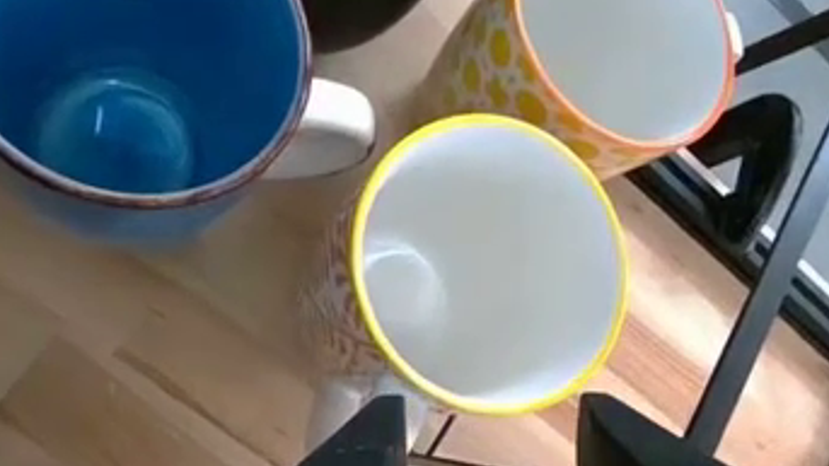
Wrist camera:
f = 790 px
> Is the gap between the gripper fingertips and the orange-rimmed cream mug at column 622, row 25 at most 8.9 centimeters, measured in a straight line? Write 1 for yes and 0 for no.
0
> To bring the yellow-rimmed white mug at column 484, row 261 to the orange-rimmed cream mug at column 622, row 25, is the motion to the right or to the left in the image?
right
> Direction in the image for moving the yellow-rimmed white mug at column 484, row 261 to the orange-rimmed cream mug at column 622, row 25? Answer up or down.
up
